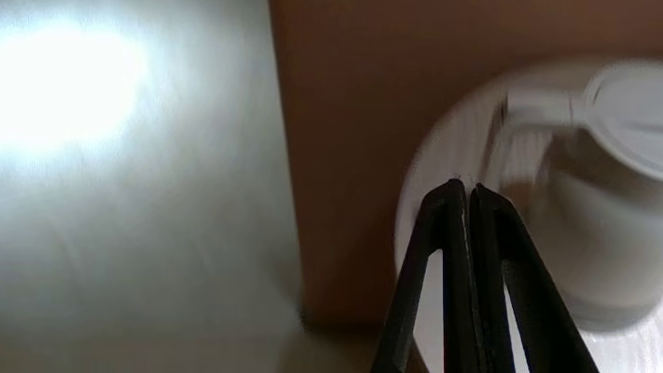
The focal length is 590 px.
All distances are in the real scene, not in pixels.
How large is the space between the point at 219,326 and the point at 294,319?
17.5cm

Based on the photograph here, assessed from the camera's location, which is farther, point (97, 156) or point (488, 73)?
point (97, 156)

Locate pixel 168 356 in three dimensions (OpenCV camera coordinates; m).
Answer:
(-0.368, 0.390, 1.386)

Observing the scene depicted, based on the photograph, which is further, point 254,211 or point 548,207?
point 254,211

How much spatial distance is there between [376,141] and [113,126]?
1177mm

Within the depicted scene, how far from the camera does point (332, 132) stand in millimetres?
863

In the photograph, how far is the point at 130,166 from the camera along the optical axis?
1731 millimetres

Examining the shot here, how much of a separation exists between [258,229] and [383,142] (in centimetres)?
79.5

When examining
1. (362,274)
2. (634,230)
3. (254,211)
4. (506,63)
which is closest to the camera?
(634,230)

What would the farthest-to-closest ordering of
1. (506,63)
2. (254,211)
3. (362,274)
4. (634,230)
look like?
(254,211)
(362,274)
(506,63)
(634,230)

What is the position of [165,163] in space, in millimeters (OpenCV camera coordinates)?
(-455, -61, 1731)

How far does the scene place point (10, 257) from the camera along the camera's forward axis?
62.02 inches

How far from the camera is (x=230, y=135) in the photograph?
1772 millimetres

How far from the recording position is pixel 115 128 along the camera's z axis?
5.940 ft

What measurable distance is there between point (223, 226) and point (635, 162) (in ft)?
4.411

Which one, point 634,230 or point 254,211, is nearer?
point 634,230

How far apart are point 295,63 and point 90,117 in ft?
4.084

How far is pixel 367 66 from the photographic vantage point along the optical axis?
775 millimetres

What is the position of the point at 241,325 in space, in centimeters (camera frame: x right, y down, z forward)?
(-21.0, 33.1, 142.4)

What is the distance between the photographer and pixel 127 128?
180.9 cm

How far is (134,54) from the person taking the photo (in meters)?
1.999

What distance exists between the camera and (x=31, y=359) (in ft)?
4.608

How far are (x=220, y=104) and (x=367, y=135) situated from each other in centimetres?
106.6
